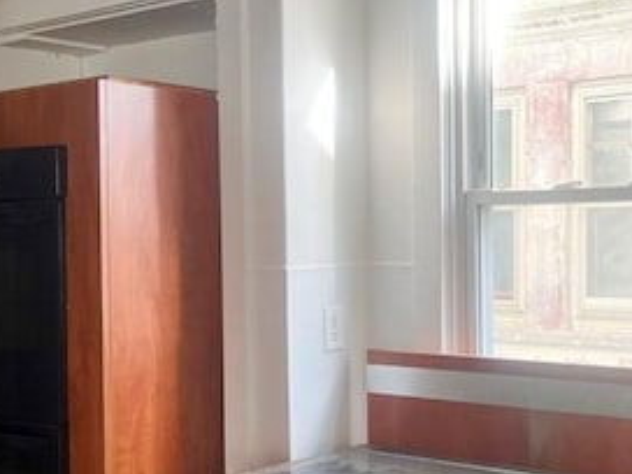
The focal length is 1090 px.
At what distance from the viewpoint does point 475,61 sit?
2575mm

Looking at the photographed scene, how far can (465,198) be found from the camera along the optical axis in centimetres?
256

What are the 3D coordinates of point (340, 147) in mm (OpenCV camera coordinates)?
(62, -216, 2641)

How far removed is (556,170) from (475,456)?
2.21ft

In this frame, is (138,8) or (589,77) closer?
(589,77)

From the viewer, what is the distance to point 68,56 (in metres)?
3.49

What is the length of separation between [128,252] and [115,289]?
0.30 ft

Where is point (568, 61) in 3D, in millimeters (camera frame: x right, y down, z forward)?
(568, -396, 2413)

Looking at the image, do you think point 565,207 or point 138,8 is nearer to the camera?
point 565,207

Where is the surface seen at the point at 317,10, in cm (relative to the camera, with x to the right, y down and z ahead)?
(1, -53, 260)

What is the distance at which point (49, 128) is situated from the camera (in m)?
2.54

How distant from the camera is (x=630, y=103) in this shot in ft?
7.54

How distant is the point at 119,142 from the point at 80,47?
1.07 m

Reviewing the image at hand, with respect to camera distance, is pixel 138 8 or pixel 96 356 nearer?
pixel 96 356

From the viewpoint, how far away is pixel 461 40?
2.57m

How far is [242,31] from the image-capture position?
8.50 ft

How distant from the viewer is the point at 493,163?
8.39 feet

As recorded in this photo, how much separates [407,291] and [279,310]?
32cm

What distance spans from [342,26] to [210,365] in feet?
2.88

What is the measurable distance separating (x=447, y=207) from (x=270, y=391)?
1.96 ft

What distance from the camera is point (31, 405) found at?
2566 mm
